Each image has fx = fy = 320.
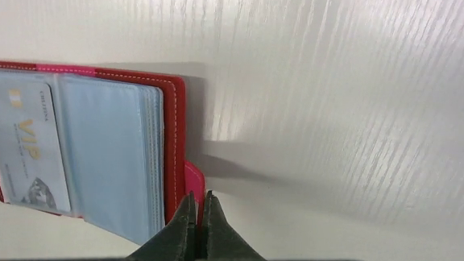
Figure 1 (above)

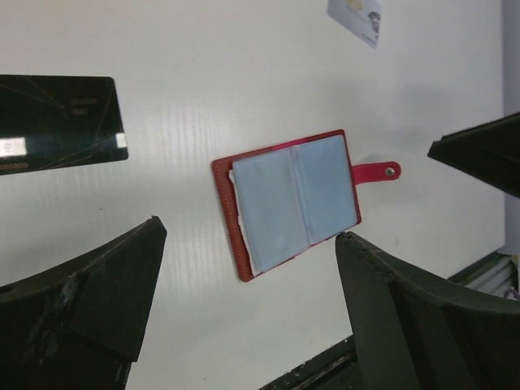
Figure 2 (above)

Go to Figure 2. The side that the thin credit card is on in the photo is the left.
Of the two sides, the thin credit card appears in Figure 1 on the left.
